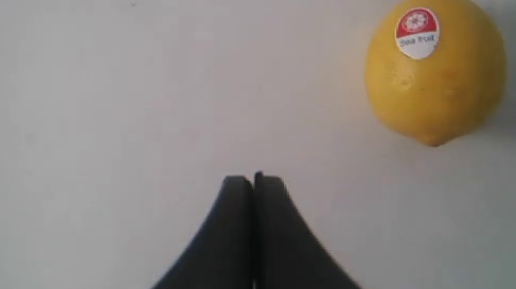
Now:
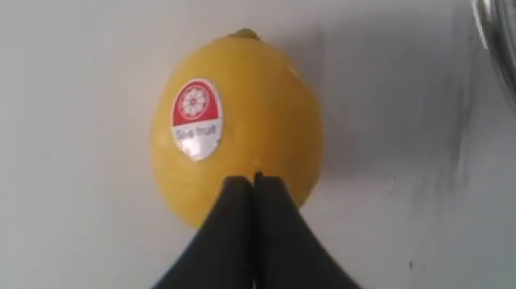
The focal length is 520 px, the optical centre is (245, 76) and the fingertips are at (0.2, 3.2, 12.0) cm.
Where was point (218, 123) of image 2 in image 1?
[435, 34]
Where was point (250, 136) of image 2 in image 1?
[460, 45]
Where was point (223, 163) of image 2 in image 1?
[437, 63]
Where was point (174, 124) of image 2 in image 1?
[398, 36]
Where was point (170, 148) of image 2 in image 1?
[391, 56]
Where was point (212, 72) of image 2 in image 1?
[428, 4]
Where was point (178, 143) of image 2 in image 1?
[401, 49]
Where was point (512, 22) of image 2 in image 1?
out of view
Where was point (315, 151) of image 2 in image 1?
[502, 74]
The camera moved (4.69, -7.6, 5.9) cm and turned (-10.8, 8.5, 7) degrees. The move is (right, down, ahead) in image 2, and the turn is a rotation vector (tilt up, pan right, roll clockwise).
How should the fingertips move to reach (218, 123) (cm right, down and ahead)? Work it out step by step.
Same point in image 1: (435, 34)
Lens distortion: small
Without the rotation = (435, 34) rotated by (10.8, -8.5, -7) degrees = (344, -82)
Parallax in y = -82 - 123 = -205 px
Pixels from centre = -82 - 76 = -158 px
Depth = (focal length * move down - pixels from centre * move ahead) / parallax = (520 * (-7.6) - (-158) * 5.9) / (-205) = (-3952 - (-932.2)) / (-205) = -3019.8 / (-205) = 14.7 cm
Right of the camera = (x - centre x) * depth / focal length = (218 - 245) * 14.7 / 520 = -0.8 cm
Down from the camera = (y - centre y) * depth / focal length = (123 - 76) * 14.7 / 520 = 1.3 cm
From the fingertips = (right, down, depth) - fingertips = (-0.8, 1.3, 14.7) - (0.2, 3.2, 12.0) = (-1.0, -1.9, 2.7) cm
Between the fingers? no
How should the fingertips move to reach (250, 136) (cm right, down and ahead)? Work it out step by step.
Same point in image 1: (460, 45)
Lens distortion: small
Without the rotation = (460, 45) rotated by (10.8, -8.5, -7) degrees = (369, -73)
Parallax in y = -73 - 136 = -209 px
Pixels from centre = -73 - 76 = -149 px
Depth = (focal length * move down - pixels from centre * move ahead) / parallax = (520 * (-7.6) - (-149) * 5.9) / (-209) = (-3952 - (-879.1)) / (-209) = -3072.9 / (-209) = 14.7 cm
Right of the camera = (x - centre x) * depth / focal length = (250 - 245) * 14.7 / 520 = 0.1 cm
Down from the camera = (y - centre y) * depth / focal length = (136 - 76) * 14.7 / 520 = 1.7 cm
From the fingertips = (right, down, depth) - fingertips = (0.1, 1.7, 14.7) - (0.2, 3.2, 12.0) = (-0.1, -1.5, 2.7) cm
Between the fingers? no
